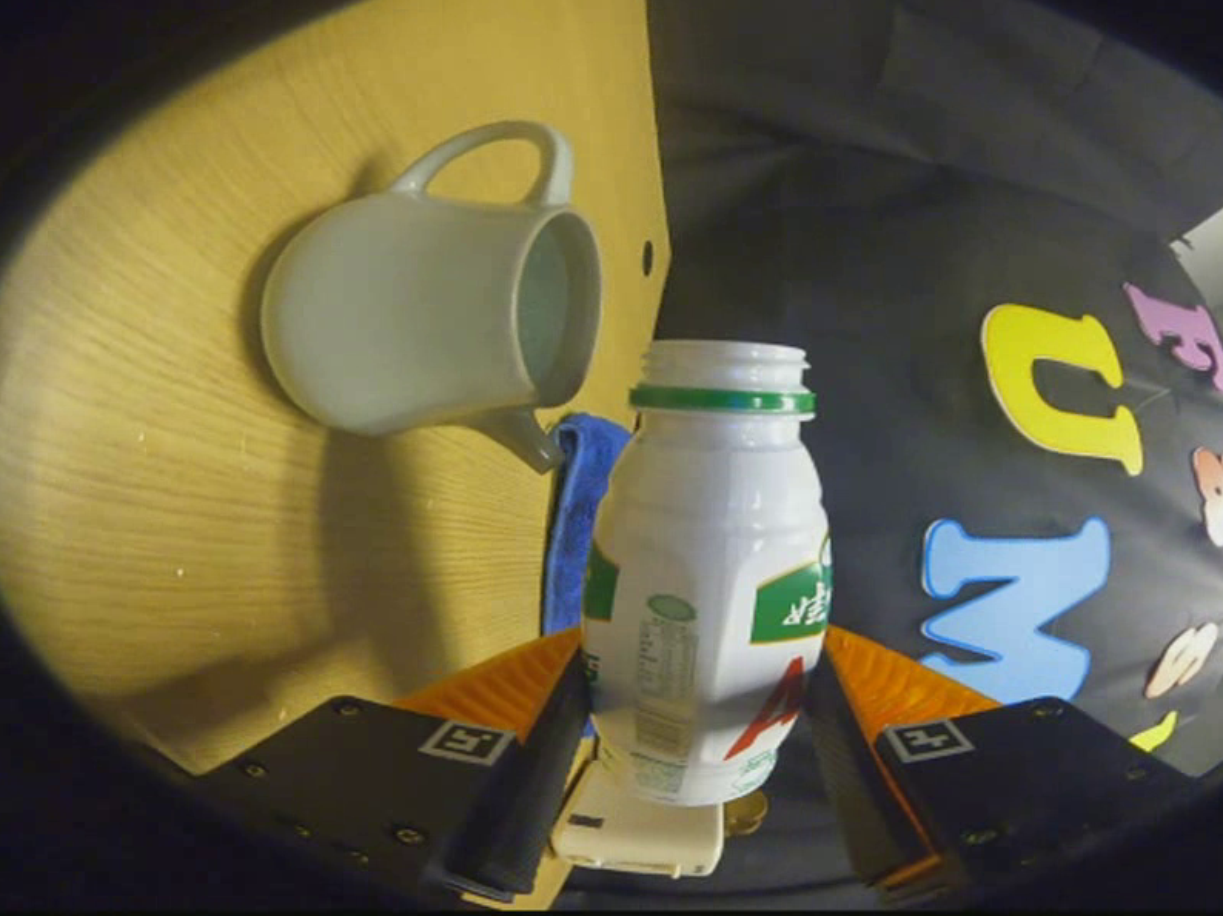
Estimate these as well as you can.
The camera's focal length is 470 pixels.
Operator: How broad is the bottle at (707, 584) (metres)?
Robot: Approximately 0.056 m.
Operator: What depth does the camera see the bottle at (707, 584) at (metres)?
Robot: Close to 0.091 m.
